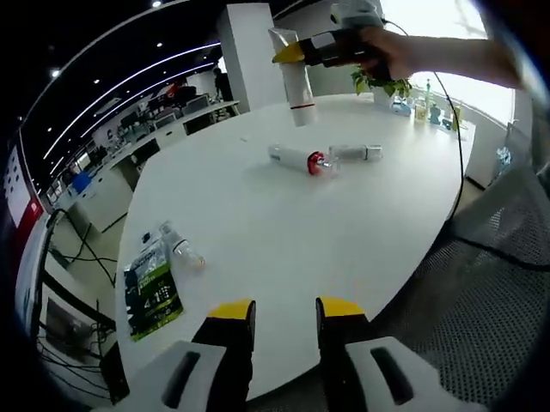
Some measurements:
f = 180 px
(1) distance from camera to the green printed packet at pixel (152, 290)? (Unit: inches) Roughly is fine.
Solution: roughly 8 in
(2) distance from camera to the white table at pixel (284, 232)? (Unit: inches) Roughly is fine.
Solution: roughly 10 in
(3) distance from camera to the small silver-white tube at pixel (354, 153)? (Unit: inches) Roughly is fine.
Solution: roughly 14 in
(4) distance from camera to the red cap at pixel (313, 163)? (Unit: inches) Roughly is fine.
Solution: roughly 13 in
